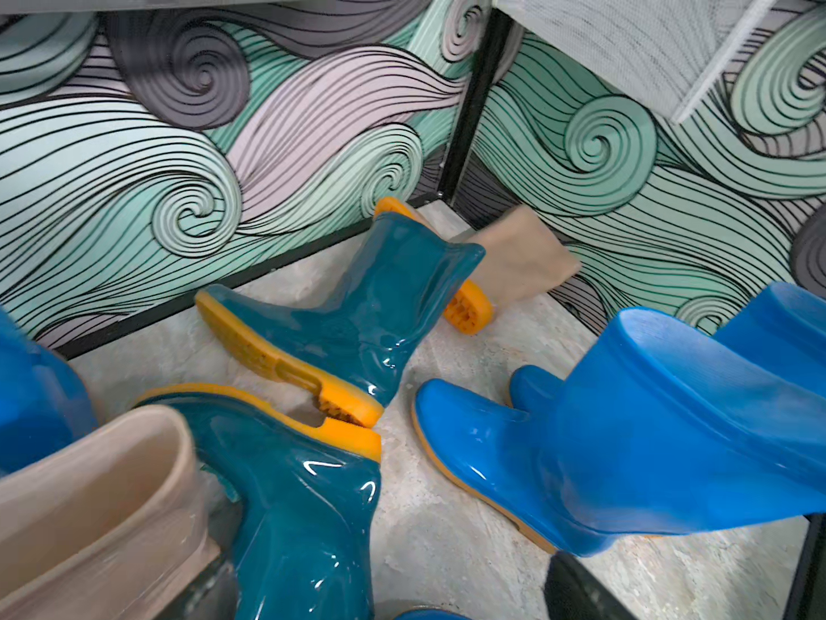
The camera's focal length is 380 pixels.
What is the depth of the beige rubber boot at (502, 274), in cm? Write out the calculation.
Real size ≈ 13.0 cm
Edges: (475, 232), (519, 300)
Apparent size = √((519 - 475)² + (300 - 232)²) = 81 px
Depth = focal length × real size / apparent size = 380 × 13.0 / 81 = 61.0 cm
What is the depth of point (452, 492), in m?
0.438
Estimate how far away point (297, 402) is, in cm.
45.6
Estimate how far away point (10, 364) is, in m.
0.199
